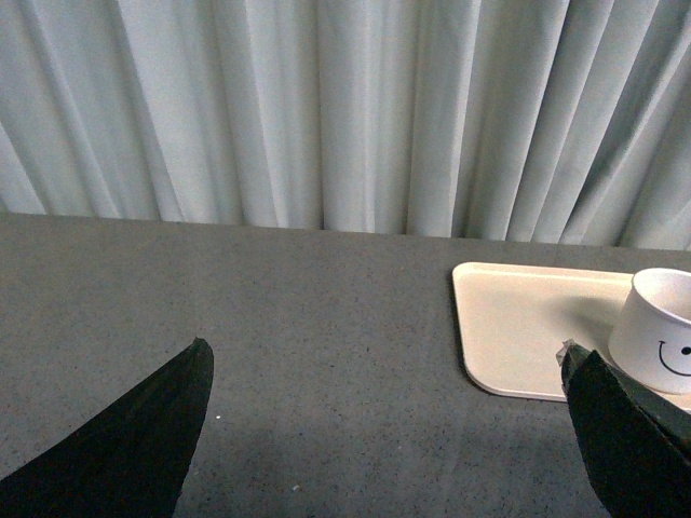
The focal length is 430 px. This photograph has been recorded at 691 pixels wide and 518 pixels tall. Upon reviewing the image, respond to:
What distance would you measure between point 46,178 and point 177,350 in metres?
0.462

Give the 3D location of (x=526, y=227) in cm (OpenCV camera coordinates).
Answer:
(27.4, -5.8, 64.9)

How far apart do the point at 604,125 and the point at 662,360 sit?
31.6 centimetres

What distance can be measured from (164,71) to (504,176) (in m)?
0.484

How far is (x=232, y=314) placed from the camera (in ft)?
1.635

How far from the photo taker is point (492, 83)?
1.833 feet

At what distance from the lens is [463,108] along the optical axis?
552 mm

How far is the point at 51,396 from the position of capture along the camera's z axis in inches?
15.30

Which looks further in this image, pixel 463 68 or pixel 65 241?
pixel 65 241

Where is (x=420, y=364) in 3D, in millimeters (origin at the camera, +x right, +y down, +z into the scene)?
(75, 98, 429)

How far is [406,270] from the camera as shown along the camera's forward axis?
591mm

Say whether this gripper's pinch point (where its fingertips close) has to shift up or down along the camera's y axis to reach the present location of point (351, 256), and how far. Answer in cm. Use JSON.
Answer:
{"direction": "up", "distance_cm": 3.5}

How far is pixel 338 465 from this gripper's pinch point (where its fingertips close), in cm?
26.7

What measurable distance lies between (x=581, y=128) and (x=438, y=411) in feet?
1.349

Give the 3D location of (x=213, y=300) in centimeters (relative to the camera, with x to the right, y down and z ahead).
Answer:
(-16.0, 4.3, 52.2)

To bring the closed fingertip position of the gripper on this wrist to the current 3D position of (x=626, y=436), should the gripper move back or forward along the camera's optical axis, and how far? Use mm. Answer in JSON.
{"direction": "back", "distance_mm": 24}

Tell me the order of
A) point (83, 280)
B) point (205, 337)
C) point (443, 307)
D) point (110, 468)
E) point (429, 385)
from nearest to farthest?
point (110, 468), point (429, 385), point (205, 337), point (443, 307), point (83, 280)

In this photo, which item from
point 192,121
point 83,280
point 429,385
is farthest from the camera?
point 192,121

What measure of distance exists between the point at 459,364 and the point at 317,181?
36.7cm

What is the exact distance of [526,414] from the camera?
37.6 cm

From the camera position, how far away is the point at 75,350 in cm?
44.4

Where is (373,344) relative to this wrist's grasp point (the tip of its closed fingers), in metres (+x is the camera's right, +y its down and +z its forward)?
(0.021, 0.062, 0.353)

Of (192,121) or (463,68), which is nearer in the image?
(463,68)

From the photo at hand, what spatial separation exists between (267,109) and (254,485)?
18.29 inches

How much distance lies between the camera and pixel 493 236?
2.190 feet

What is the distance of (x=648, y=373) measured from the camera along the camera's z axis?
379 millimetres

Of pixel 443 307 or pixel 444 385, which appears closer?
pixel 444 385
